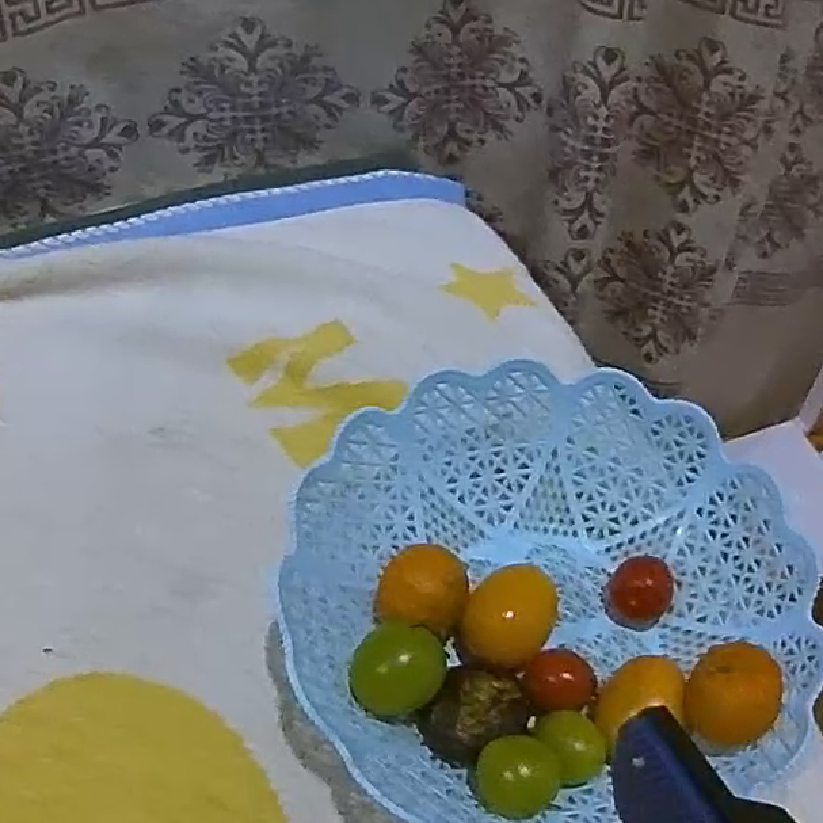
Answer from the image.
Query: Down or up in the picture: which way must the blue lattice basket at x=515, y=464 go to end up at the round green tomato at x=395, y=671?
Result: down
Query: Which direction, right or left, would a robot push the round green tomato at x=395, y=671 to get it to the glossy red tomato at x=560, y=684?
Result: right
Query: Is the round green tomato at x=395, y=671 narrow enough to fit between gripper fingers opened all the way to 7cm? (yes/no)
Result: yes
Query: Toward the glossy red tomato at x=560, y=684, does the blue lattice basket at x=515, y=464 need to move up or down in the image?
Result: down
